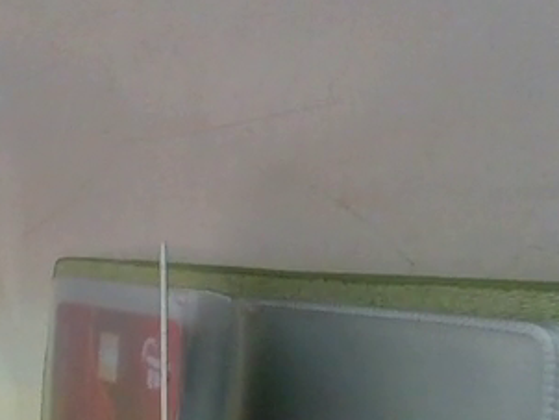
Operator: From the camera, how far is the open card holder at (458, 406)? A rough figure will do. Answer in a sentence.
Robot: The picture puts the open card holder at (458, 406) at a depth of 0.11 metres.
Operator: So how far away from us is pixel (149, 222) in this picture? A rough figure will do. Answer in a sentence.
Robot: The distance between the camera and pixel (149, 222) comes out to 0.17 metres.
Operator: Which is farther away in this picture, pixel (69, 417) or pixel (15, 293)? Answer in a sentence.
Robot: Depth comparison of pixel (69, 417) and pixel (15, 293): the farther is pixel (15, 293).
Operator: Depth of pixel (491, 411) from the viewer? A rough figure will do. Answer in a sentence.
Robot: The estimated depth of pixel (491, 411) from the camera is 0.11 metres.
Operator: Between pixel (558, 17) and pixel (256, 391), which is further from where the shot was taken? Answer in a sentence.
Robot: From the camera's viewpoint, the farther of pixel (256, 391) and pixel (558, 17) is pixel (256, 391).
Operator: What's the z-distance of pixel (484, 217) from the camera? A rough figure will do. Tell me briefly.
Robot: Pixel (484, 217) has a depth from the camera of 0.12 metres.
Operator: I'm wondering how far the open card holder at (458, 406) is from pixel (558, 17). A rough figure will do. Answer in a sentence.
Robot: The distance from pixel (558, 17) to the open card holder at (458, 406) is 0.06 metres.
